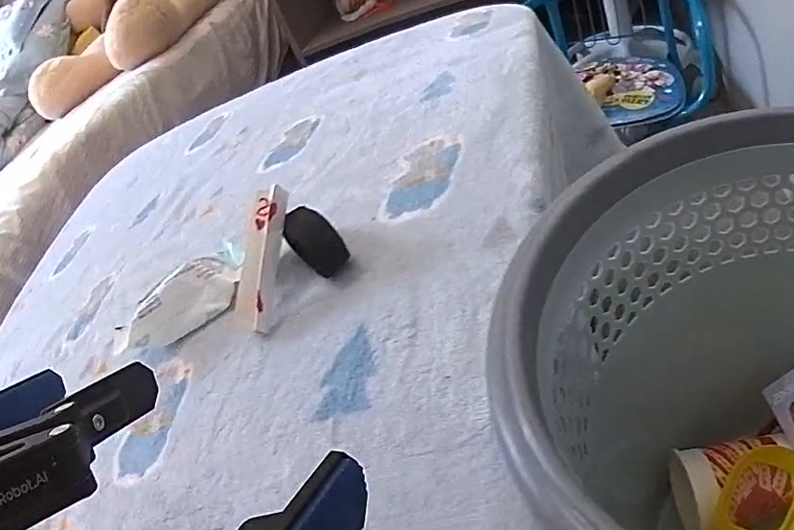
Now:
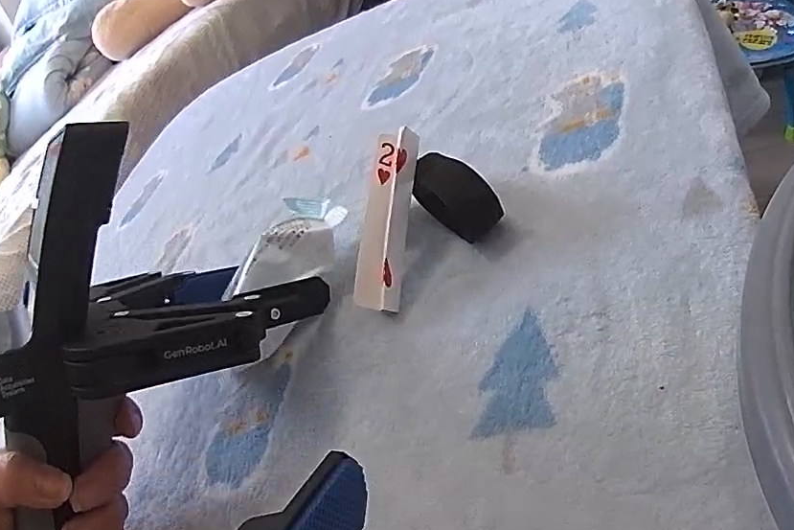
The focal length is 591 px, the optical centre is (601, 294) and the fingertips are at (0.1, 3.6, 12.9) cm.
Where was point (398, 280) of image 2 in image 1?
[270, 307]
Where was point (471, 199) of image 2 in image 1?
[324, 243]
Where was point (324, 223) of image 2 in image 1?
[226, 263]
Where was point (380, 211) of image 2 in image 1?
[256, 254]
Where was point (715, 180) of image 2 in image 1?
[514, 218]
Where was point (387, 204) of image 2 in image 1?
[260, 248]
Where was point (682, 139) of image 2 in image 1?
[496, 187]
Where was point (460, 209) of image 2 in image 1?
[316, 251]
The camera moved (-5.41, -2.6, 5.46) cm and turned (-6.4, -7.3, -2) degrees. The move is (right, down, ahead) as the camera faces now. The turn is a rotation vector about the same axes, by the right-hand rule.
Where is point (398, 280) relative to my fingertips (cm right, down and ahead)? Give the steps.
Same point in image 1: (270, 307)
Lens distortion: significant, but it mostly cancels in the depth
Without the rotation = (270, 307) rotated by (6.4, 7.3, 2) degrees = (362, 232)
Disparity in y = 232 − 280 = -48 px
Pixels from centre = 232 − 294 = -62 px
Depth = (focal length × move down − pixels from centre × move ahead) / disparity = (591 × (-2.6) − (-62) × 5.46) / (-48) = (-1536.6 − (-338.52)) / (-48) = -1198.08 / (-48) = 25.0 cm
Right of the camera ≈ -8.9 cm
Down from the camera ≈ -0.6 cm
Offset = (right, down, depth) − fingertips = (-8.9, -0.6, 25.0) − (0.1, 3.6, 12.9) = (-9.0, -4.2, 12.1) cm
Between the fingers? no
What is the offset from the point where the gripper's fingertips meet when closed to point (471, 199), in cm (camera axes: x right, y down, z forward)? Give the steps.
Same point in image 1: (324, 243)
Lens distortion: too large to triangulate
Depth by eye ≈ 24.7 cm
Right of the camera ≈ -5.6 cm
Down from the camera ≈ -4.1 cm
Offset = (right, down, depth) − fingertips = (-5.6, -4.1, 24.7) − (0.1, 3.6, 12.9) = (-5.7, -7.7, 11.8) cm
Between the fingers? no
